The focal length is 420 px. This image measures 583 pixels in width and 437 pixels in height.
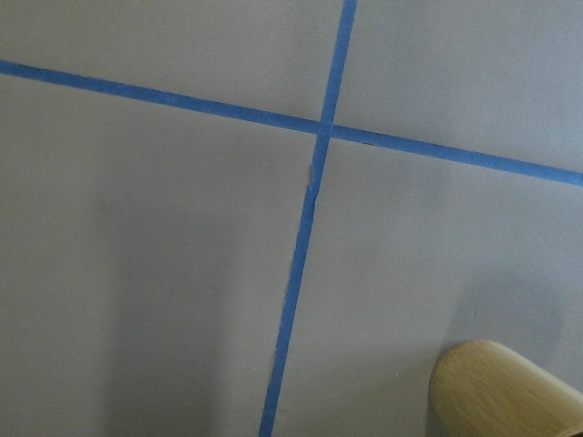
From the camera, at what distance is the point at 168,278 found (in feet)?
1.082

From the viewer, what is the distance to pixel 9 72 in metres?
0.320

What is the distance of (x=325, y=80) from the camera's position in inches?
12.85

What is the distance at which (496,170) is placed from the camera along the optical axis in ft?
1.091

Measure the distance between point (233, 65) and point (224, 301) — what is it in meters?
0.184

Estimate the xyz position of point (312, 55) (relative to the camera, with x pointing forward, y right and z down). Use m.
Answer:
(0.325, 0.016, -0.125)

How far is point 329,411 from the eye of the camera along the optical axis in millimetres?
337

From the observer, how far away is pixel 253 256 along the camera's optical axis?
1.085ft

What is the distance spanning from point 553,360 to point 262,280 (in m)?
0.243

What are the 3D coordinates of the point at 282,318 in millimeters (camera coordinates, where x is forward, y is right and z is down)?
(333, -8, 80)

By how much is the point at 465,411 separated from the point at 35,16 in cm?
42.0

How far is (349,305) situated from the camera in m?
0.334

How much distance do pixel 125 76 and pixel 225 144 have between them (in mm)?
92

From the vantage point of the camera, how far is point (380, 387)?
0.337 metres

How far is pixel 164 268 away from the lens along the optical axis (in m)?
0.329

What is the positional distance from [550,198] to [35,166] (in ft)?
1.327

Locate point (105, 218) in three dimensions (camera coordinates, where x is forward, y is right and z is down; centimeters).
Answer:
(32.7, -14.5, 0.1)

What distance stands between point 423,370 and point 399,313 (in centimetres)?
5.1
